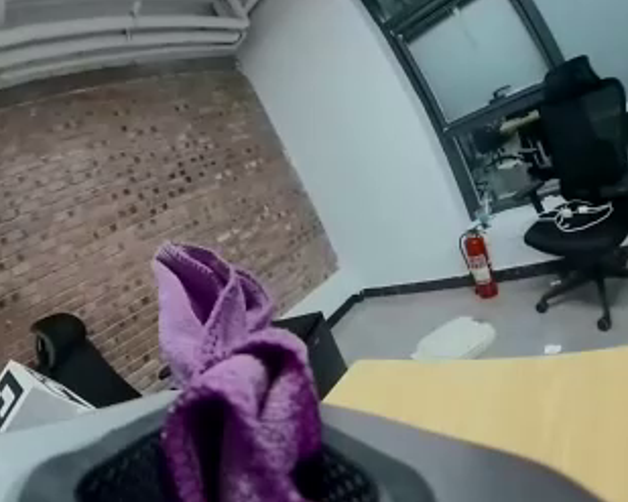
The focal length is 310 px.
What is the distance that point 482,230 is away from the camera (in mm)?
1910

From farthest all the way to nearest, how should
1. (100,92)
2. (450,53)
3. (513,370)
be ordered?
(450,53), (100,92), (513,370)

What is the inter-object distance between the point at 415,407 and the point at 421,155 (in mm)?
1771

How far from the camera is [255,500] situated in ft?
0.224

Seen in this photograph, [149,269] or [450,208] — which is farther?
[450,208]

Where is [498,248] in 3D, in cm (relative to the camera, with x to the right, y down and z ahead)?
(115.8, -1.0, 188.3)

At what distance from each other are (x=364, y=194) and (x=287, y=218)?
603 millimetres

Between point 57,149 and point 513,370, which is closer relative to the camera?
point 513,370

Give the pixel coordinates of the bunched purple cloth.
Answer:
(234, 415)

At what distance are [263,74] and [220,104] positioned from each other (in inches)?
18.76

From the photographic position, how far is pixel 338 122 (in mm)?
2165

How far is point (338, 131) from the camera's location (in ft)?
7.182

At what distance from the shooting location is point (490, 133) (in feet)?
6.303

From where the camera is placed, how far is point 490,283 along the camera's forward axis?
1853 millimetres

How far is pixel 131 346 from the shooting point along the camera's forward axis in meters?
1.412

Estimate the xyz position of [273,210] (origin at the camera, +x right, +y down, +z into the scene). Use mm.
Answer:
(-297, -306, 2290)

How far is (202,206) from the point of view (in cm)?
187.8

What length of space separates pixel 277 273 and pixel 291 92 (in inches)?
54.95
